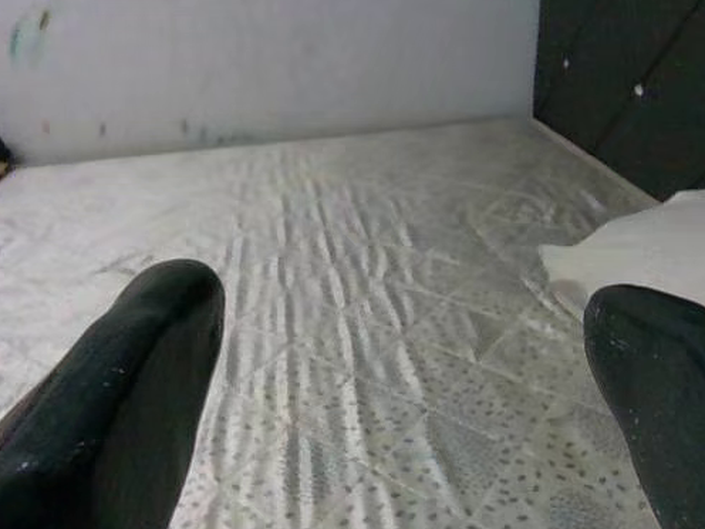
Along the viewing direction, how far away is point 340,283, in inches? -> 32.4 inches
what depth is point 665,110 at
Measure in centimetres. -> 93.3 centimetres
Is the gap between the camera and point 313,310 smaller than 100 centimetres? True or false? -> true
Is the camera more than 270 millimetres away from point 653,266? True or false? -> true
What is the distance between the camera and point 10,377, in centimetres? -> 69.4 centimetres
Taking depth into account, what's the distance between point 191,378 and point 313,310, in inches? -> 26.9 inches
